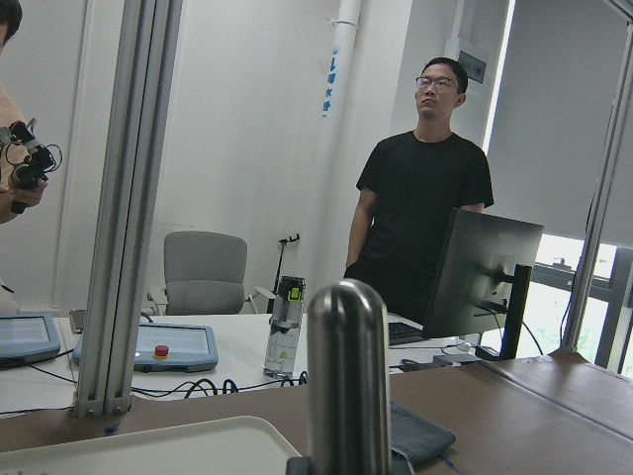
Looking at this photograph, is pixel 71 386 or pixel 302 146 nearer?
pixel 71 386

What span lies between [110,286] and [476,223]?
0.864 m

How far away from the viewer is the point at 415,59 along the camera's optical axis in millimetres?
2454

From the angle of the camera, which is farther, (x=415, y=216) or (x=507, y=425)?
(x=415, y=216)

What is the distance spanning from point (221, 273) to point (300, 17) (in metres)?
1.578

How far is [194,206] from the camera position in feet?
8.507

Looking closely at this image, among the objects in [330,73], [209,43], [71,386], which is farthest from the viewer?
[330,73]

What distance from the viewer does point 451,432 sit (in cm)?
67.2

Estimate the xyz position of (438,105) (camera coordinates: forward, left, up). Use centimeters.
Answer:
(172.2, -45.5, 50.4)

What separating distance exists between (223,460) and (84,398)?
195mm

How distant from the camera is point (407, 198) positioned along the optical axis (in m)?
1.791

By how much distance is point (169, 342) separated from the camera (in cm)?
108.4

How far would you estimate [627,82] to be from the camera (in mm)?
1204

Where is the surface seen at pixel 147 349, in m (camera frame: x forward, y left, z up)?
(1.026, 0.377, -0.245)

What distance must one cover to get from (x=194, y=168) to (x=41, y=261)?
0.891 meters

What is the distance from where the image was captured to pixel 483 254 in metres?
1.181

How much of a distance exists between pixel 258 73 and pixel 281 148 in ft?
1.465

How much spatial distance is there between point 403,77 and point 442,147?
0.816 m

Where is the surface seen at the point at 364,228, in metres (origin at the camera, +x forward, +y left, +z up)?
(1.933, -0.199, 0.051)

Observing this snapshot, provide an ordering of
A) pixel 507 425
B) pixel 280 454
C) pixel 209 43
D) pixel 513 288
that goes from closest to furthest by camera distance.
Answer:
pixel 280 454 < pixel 507 425 < pixel 513 288 < pixel 209 43

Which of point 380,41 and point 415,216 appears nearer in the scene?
point 415,216

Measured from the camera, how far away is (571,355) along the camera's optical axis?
1251 mm

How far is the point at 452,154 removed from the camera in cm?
175.7
